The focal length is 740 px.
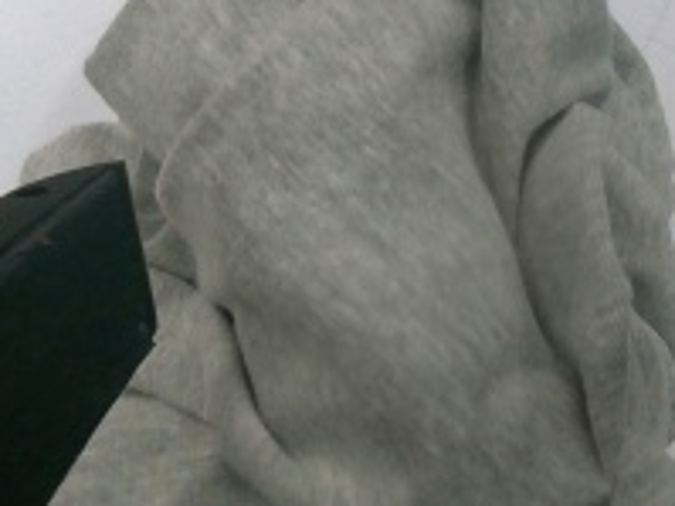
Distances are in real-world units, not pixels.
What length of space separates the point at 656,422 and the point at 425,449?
0.044 metres

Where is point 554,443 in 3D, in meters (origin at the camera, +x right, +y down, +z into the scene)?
(0.032, 0.028, 0.106)

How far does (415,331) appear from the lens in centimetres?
10.1

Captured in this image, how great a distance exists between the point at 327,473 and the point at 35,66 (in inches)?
7.36

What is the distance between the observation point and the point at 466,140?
0.397 ft

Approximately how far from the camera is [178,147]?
0.392 feet

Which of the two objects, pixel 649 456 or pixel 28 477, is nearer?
pixel 28 477

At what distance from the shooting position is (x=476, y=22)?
12.3cm

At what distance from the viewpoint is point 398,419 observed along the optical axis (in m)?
0.099

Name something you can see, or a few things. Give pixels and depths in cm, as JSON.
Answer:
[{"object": "crumpled grey fleece garment", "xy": [422, 310], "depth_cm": 10.3}]

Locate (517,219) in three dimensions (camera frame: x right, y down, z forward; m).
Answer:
(0.031, -0.006, 0.125)

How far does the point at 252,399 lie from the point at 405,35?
0.207ft

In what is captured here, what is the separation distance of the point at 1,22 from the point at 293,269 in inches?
7.56

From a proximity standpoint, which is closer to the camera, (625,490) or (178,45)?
(625,490)

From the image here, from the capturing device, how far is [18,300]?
7.3 centimetres

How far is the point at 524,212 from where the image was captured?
12.5cm

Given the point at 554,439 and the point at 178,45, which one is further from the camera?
the point at 178,45

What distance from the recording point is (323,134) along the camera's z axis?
0.111 meters
